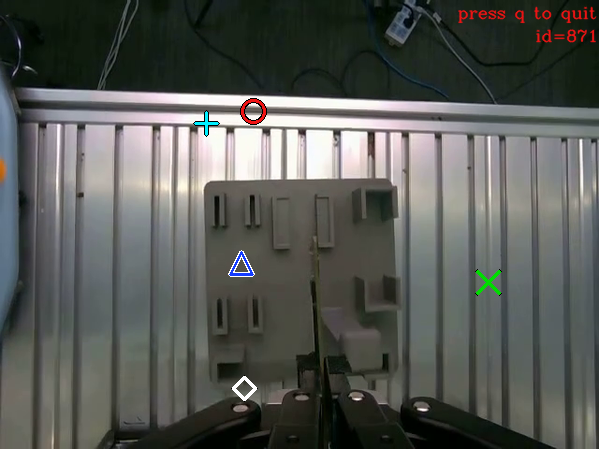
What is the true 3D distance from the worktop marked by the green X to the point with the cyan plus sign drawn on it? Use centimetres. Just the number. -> 36.9
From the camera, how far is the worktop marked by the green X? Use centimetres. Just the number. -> 42.8
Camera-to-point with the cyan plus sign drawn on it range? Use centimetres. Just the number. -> 40.8
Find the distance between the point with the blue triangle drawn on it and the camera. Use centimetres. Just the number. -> 39.8
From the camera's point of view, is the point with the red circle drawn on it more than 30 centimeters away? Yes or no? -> Yes.
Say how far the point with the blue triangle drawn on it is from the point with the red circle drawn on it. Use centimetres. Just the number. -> 17.1
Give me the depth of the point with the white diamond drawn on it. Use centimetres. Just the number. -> 40.2
